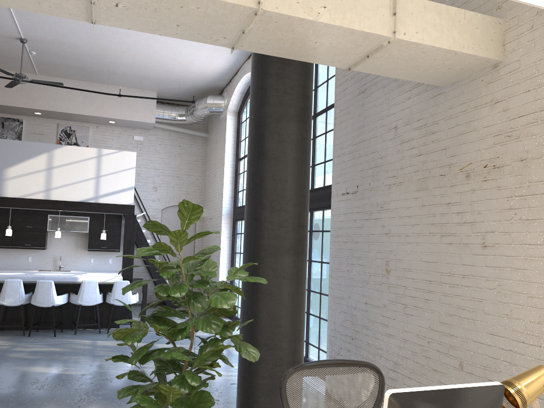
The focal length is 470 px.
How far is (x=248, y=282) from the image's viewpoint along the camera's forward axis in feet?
12.1

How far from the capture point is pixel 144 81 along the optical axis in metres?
11.1

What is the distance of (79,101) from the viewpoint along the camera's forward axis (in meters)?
11.2

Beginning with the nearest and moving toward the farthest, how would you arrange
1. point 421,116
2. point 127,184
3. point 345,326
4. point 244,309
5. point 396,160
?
point 244,309 < point 421,116 < point 396,160 < point 345,326 < point 127,184

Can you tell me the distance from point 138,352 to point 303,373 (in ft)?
3.82

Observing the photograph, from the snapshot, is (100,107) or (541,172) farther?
(100,107)

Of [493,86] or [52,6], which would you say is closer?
[52,6]

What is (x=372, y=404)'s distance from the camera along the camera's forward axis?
2460 millimetres

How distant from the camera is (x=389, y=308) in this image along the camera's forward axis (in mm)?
4299

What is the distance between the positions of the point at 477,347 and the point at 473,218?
903mm

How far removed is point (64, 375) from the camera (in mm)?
5766

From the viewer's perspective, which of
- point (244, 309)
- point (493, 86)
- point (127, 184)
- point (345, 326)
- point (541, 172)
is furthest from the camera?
point (127, 184)

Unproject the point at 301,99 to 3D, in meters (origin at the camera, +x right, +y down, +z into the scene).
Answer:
(0.23, -0.89, 3.75)

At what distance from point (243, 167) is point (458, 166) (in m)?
7.23

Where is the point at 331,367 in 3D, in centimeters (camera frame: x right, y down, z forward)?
(31, 81, 245)

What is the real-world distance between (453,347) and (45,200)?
812cm

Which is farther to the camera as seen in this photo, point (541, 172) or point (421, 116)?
point (421, 116)

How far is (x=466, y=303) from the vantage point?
340 centimetres

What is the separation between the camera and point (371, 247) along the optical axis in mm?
4653

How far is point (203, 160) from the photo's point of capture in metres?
13.0

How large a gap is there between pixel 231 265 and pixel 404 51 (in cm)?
809

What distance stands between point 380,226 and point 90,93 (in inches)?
361

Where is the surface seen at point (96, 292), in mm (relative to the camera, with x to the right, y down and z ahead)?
(-3103, 1439, 8350)
